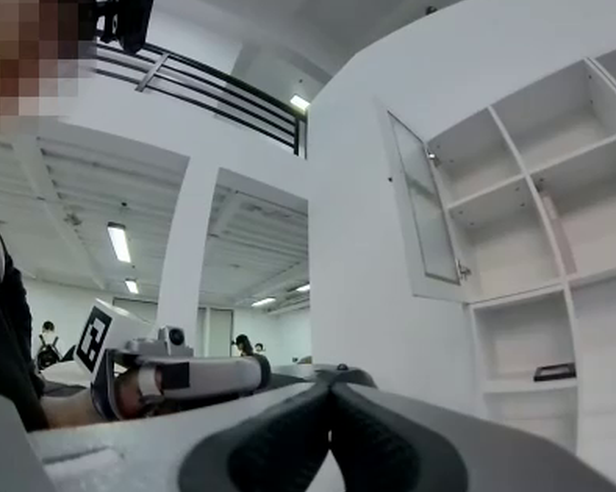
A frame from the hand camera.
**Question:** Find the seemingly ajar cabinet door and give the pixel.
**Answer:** (432, 221)

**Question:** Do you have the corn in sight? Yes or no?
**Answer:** No.

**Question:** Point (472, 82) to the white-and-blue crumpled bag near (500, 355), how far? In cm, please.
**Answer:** Not in the image.

